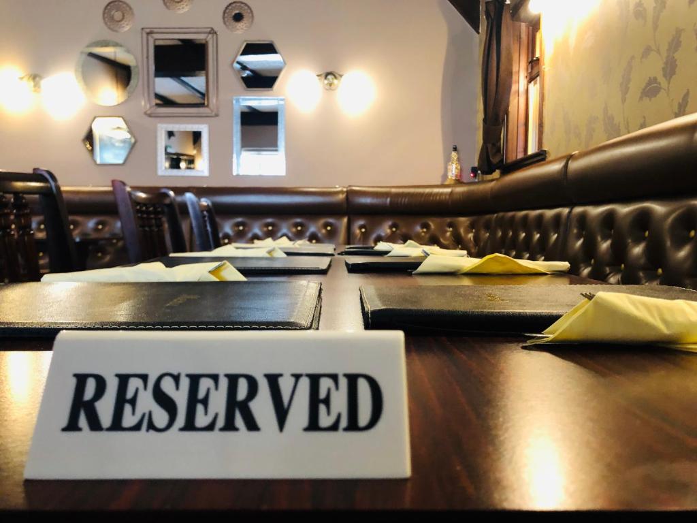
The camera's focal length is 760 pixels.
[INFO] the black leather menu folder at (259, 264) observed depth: 96.7 centimeters
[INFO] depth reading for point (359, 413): 54.6 centimeters
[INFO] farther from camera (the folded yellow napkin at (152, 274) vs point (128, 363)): the folded yellow napkin at (152, 274)
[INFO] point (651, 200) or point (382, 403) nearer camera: point (382, 403)
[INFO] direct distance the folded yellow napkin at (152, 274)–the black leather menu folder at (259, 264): 17.3 centimeters
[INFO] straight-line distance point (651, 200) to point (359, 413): 68.1 centimeters
